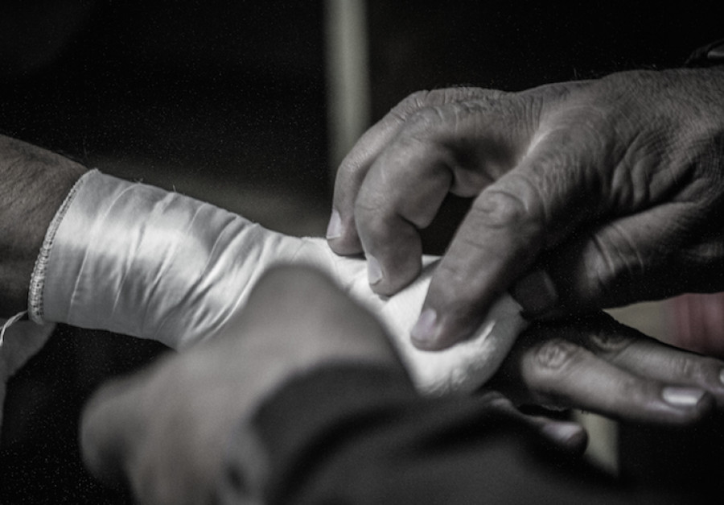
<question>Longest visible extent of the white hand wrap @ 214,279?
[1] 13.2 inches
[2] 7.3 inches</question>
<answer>2</answer>
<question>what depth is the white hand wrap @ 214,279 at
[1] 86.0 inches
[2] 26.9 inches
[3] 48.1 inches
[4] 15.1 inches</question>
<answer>4</answer>
